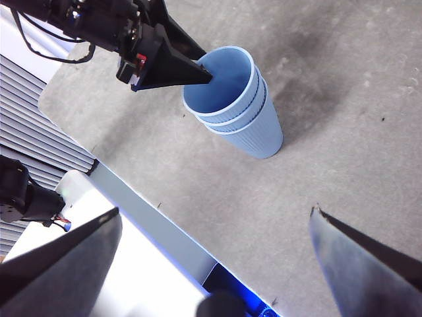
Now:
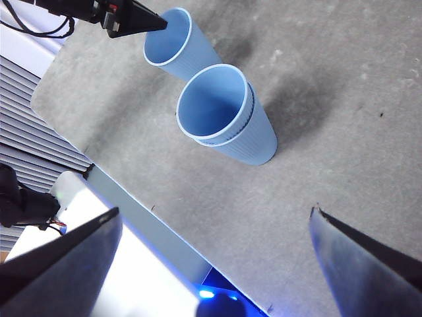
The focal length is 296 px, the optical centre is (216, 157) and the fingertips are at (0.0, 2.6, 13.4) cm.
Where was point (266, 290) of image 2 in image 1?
[270, 285]
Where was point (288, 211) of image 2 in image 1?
[293, 208]
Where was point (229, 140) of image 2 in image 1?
[238, 130]
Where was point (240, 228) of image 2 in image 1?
[245, 225]
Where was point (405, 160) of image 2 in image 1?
[405, 161]
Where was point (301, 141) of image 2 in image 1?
[306, 143]
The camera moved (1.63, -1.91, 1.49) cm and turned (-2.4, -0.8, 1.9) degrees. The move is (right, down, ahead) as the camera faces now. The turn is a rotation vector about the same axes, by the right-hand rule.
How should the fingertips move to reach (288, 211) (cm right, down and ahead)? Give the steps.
In image 1: (293, 208)
Lens distortion: small
With the camera's turn undone = (293, 208) rotated by (2.4, 0.8, -1.9) degrees = (298, 193)
Parallax in y = 193 - 211 = -18 px
Pixels from centre = 193 - 157 = 36 px
Depth = (focal length * move down - pixels from centre * move ahead) / parallax = (296 * (-1.91) - 36 * 1.49) / (-18) = (-565.36 - 53.64) / (-18) = -619 / (-18) = 34.4 cm
Right of the camera = (x - centre x) * depth / focal length = (288 - 216) * 34.4 / 296 = 8.4 cm
Down from the camera = (y - centre y) * depth / focal length = (211 - 157) * 34.4 / 296 = 6.3 cm
From the fingertips = (right, down, depth) - fingertips = (8.4, 6.3, 34.4) - (0.0, 2.6, 13.4) = (8.4, 3.7, 21.0) cm
Between the fingers? no
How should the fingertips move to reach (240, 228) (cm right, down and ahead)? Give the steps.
In image 1: (245, 225)
Lens distortion: small
With the camera's turn undone = (245, 225) rotated by (2.4, 0.8, -1.9) degrees = (251, 211)
Parallax in y = 211 - 228 = -17 px
Pixels from centre = 211 - 157 = 54 px
Depth = (focal length * move down - pixels from centre * move ahead) / parallax = (296 * (-1.91) - 54 * 1.49) / (-17) = (-565.36 - 80.46) / (-17) = -645.82 / (-17) = 38.0 cm
Right of the camera = (x - centre x) * depth / focal length = (240 - 216) * 38.0 / 296 = 3.1 cm
Down from the camera = (y - centre y) * depth / focal length = (228 - 157) * 38.0 / 296 = 9.1 cm
From the fingertips = (right, down, depth) - fingertips = (3.1, 9.1, 38.0) - (0.0, 2.6, 13.4) = (3.1, 6.5, 24.6) cm
Between the fingers? no
